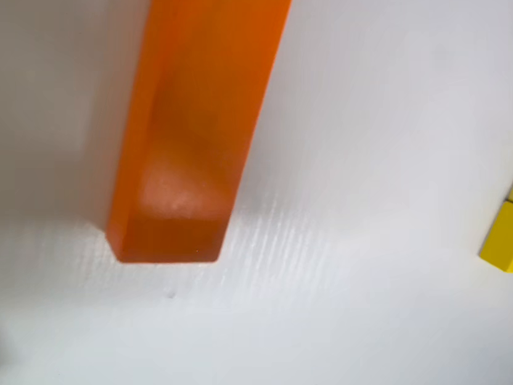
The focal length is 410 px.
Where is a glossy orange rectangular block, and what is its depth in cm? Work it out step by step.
Pixel: (216, 38)
Edges: (143, 28), (276, 56)
Size in the image = √((276 - 143)² + (56 - 28)²) = 136 px
Physical size ≈ 3.1 cm
Distance = focal length · physical size / size in the image = 410 · 3.1 / 136 = 9.3 cm
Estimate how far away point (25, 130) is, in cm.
9.0
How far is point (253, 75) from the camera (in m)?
0.10
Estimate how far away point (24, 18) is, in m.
0.08
